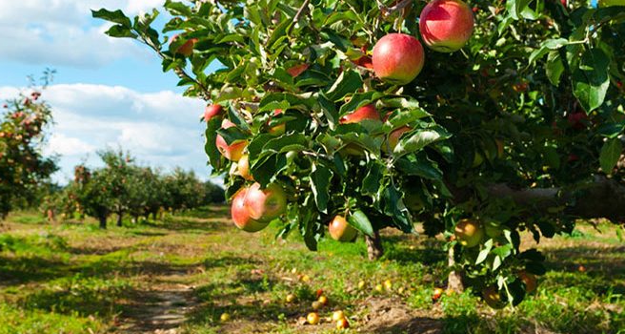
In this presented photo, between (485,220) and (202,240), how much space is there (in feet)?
65.0

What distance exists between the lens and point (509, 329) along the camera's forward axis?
585cm

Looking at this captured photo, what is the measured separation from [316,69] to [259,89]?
22 cm

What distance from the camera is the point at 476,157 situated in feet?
8.95

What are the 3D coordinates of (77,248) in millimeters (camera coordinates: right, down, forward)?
(-6370, 2204, 17870)

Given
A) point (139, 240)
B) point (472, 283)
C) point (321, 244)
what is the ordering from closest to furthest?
point (472, 283), point (321, 244), point (139, 240)

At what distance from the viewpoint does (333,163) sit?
166 cm

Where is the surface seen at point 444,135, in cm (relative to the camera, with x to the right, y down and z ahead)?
(33, -8, 155)

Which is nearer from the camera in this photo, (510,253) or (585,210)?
(510,253)

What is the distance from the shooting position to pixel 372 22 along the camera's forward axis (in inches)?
79.0

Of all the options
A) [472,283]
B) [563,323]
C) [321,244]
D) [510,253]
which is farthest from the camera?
[321,244]

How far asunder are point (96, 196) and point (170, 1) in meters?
27.0

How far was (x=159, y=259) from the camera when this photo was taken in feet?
51.5

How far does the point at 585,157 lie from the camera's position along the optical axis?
375 cm

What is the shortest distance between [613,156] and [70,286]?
9.93 meters

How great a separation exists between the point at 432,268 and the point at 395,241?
4.78m

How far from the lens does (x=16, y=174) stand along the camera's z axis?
15.1m

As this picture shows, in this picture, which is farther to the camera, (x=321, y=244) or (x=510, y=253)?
(x=321, y=244)

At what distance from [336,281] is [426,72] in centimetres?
737

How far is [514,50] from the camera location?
10.3ft

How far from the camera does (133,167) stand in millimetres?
33621

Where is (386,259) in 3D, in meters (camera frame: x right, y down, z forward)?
(1.35, 1.66, 11.33)

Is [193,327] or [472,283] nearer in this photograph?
[472,283]
